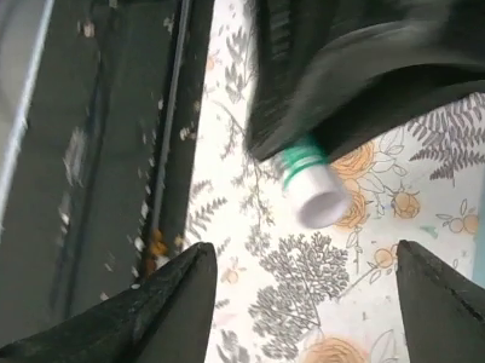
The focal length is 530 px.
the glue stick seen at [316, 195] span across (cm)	1.8
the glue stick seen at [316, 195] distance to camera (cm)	17.2
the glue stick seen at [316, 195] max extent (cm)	3.0
